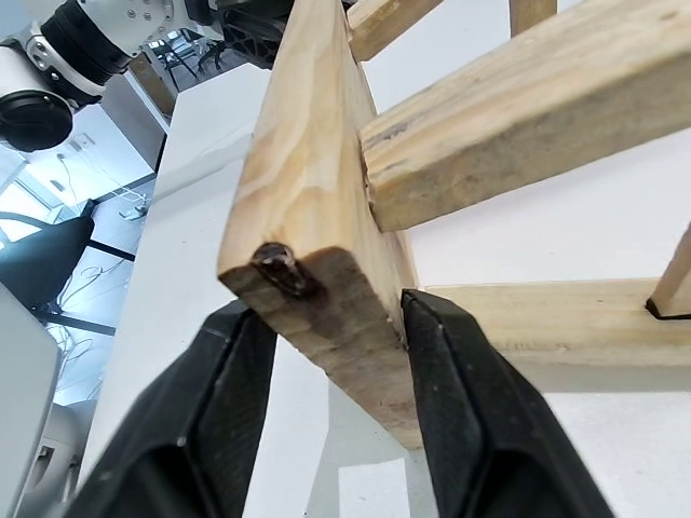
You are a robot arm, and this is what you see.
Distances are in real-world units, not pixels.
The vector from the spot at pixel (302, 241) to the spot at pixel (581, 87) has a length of 0.063m.
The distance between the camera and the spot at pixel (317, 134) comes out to 0.086m.
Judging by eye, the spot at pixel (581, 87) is 0.064m from the camera.
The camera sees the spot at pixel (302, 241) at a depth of 0.065m.
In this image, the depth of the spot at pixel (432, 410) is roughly 0.074m.
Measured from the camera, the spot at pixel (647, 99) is 0.063m away.
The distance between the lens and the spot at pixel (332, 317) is 0.077m.
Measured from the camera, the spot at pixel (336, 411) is 0.171m away.
